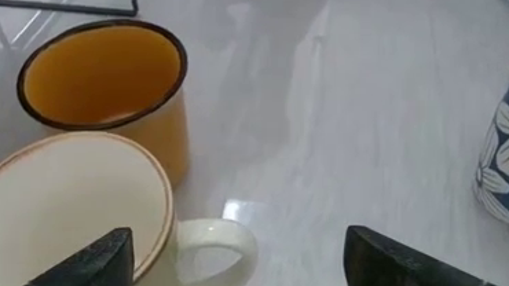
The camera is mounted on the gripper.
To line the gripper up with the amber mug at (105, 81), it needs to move 8 centimeters left.
